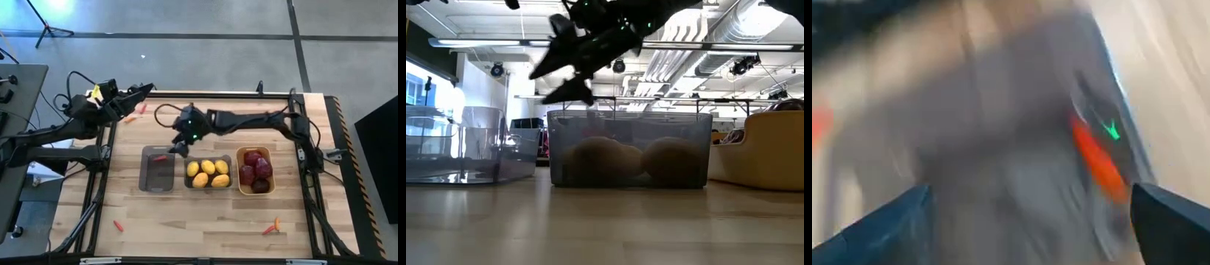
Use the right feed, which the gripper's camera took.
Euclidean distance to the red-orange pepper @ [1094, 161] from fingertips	15.2 cm
